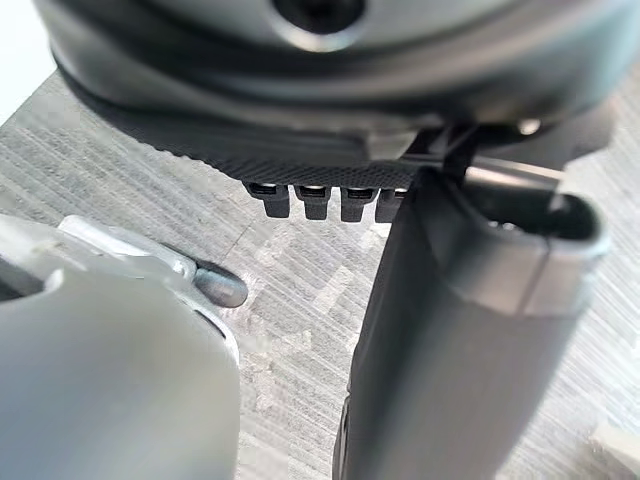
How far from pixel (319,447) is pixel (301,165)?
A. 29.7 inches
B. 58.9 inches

A. 29.7 inches

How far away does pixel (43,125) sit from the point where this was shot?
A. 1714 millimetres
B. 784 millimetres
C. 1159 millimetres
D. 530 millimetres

D. 530 millimetres

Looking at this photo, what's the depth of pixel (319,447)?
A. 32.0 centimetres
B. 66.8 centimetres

B. 66.8 centimetres

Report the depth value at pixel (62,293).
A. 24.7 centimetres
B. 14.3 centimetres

B. 14.3 centimetres

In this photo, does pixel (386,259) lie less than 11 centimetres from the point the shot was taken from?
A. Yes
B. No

A. Yes

